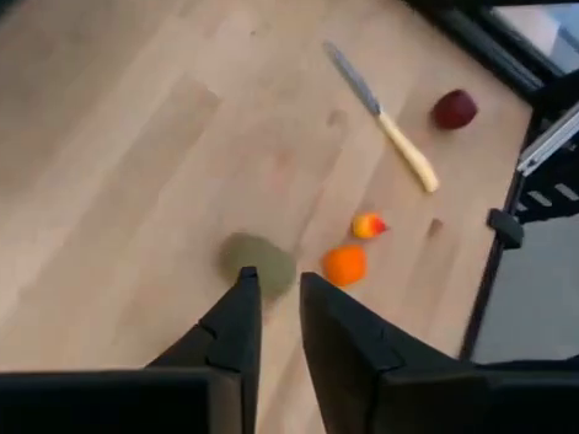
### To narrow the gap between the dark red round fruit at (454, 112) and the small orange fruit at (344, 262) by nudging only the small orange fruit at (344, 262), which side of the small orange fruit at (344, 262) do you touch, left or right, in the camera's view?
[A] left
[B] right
A

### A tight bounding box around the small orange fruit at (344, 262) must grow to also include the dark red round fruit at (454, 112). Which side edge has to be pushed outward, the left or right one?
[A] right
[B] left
A

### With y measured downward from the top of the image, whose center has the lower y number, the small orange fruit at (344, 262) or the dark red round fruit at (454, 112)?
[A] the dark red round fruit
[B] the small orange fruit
A

